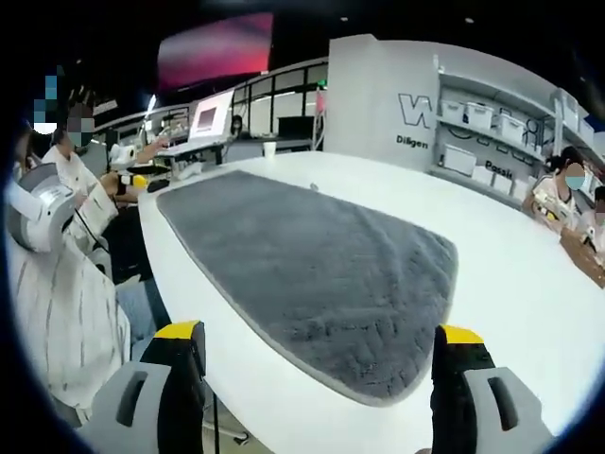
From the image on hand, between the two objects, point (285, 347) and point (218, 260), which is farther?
point (218, 260)

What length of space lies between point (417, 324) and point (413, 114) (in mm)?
2870

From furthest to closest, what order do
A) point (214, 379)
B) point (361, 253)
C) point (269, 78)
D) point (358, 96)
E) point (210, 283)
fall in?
1. point (269, 78)
2. point (358, 96)
3. point (361, 253)
4. point (210, 283)
5. point (214, 379)

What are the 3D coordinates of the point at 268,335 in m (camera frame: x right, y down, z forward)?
(-0.039, 0.088, 0.160)

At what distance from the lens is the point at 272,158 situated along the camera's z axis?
102.8 cm

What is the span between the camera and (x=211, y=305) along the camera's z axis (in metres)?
0.19

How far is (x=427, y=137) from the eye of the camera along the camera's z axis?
6.892 ft

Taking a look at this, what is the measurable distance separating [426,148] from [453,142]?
39.6cm

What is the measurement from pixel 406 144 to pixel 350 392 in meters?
2.90

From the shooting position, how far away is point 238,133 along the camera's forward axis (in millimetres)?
2932

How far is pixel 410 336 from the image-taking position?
156 mm

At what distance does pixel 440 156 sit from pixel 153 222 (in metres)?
2.80

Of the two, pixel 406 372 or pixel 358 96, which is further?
pixel 358 96

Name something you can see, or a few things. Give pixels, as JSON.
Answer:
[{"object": "striped shirt", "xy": [57, 284]}, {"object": "table", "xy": [510, 284]}]

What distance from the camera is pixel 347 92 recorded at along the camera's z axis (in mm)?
2407

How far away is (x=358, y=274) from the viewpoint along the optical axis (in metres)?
0.23

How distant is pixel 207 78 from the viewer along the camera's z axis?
584 millimetres

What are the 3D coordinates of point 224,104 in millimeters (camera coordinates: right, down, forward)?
(-391, -582, 686)
